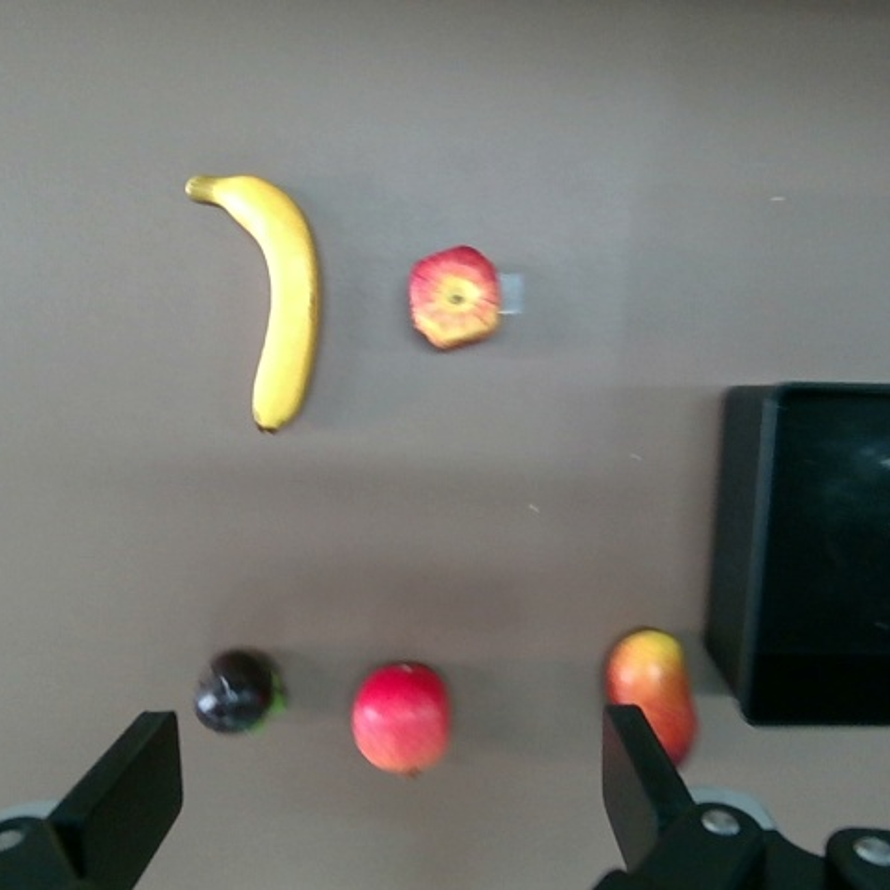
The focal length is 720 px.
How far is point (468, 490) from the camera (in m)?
0.570
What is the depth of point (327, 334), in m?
0.550
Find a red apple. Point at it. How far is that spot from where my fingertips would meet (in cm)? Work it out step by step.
Where the fingertips would meet: at (396, 724), depth ≈ 16.4 cm
Red apple: at (401, 722), depth ≈ 53.2 cm
Ahead = object depth - fingertip depth = 53.2 - 16.4 = 36.8 cm
Right of the fingertips ≈ -1.9 cm
Down from the fingertips ≈ 13.7 cm
Total distance = √(ahead² + right² + down²) = √(36.8² + (-1.9)² + 13.7²) = 39.3 cm
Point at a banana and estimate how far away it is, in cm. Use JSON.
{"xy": [260, 204], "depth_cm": 51.0}
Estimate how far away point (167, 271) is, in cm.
54.1
